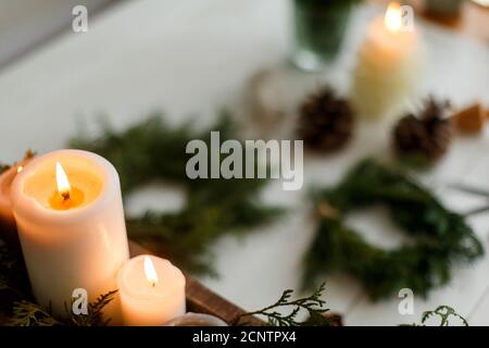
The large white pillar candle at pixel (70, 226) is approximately seven centimetres in width.
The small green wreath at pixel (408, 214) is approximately fifteen centimetres in width.
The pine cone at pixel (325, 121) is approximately six centimetres in width.
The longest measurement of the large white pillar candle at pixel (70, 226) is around eleven centimetres.
